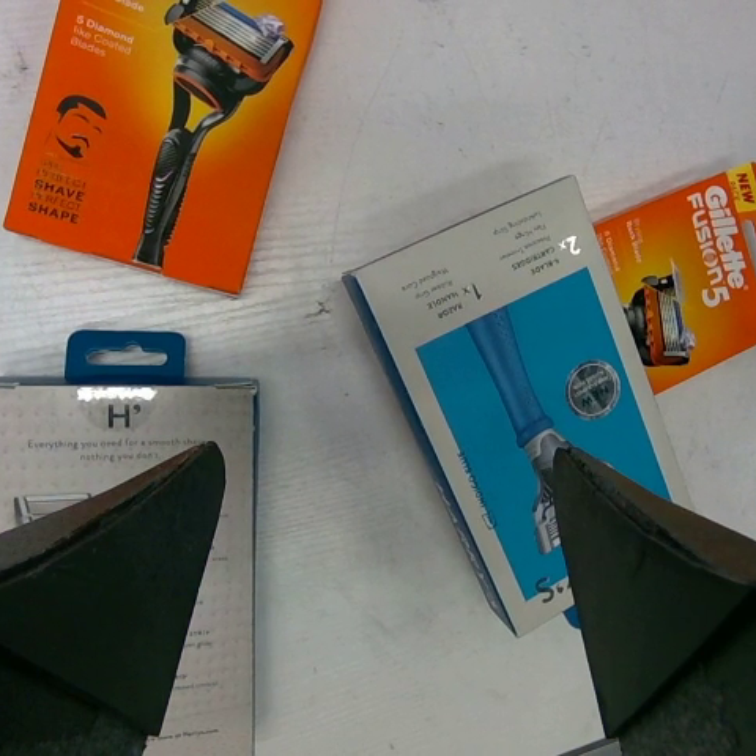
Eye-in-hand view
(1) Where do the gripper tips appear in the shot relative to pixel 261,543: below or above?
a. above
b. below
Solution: a.
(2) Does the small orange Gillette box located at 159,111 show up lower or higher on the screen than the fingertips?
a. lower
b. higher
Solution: b.
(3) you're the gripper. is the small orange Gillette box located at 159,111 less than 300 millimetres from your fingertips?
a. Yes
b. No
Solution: a.
